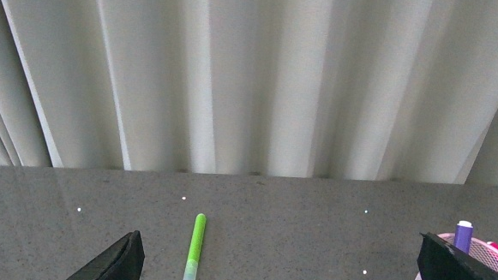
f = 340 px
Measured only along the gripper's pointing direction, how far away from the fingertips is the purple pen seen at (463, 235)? 21.0 centimeters.
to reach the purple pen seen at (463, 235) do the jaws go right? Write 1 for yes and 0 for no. 1
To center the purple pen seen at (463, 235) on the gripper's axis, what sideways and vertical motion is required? Right 22.8 centimeters, down 17.4 centimeters.
